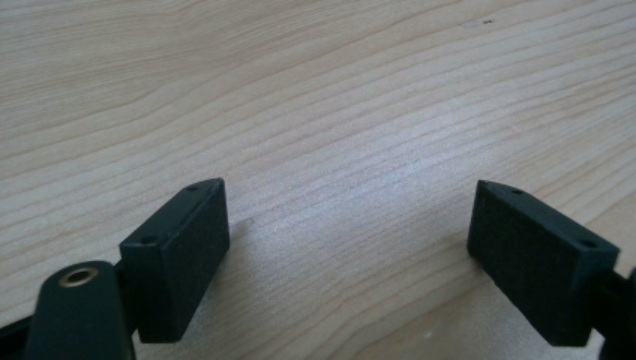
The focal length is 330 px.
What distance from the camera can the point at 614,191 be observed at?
0.12 metres

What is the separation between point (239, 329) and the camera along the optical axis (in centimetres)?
9.5

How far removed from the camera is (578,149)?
0.13 metres

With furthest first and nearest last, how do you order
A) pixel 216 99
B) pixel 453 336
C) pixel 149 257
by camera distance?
pixel 216 99
pixel 453 336
pixel 149 257

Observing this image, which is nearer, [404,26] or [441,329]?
[441,329]

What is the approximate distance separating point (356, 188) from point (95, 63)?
4.95 inches

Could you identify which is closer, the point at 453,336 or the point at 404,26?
the point at 453,336

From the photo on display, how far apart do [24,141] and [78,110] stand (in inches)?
0.84

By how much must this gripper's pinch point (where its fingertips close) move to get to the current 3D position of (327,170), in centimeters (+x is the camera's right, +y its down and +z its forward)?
(-0.6, -1.1, 0.6)

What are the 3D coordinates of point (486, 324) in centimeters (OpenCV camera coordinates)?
(5.0, 4.3, 9.6)

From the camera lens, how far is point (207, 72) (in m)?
0.14

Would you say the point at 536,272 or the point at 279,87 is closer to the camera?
the point at 536,272

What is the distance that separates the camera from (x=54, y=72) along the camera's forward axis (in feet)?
0.45

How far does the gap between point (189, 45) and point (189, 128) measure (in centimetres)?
4.6

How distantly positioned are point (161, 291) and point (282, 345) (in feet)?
0.14

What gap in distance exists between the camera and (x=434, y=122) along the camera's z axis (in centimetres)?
13.0

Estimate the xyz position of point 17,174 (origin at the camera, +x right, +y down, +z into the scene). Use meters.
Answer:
(-0.106, -0.002, 0.114)

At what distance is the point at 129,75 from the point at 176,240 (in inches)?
4.18

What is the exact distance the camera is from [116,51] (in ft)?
0.47

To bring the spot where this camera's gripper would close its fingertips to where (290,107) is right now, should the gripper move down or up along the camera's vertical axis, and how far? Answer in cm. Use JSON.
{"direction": "up", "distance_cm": 3.7}

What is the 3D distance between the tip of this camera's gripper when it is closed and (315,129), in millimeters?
32

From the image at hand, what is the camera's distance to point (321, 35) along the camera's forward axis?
151 millimetres

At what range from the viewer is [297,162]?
12.1 cm

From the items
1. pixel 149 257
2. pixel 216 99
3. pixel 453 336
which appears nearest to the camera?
pixel 149 257

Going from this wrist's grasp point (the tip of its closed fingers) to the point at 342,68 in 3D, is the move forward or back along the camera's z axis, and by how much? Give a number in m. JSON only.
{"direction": "forward", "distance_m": 0.029}

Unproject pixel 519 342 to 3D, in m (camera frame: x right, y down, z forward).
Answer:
(0.048, 0.039, 0.078)
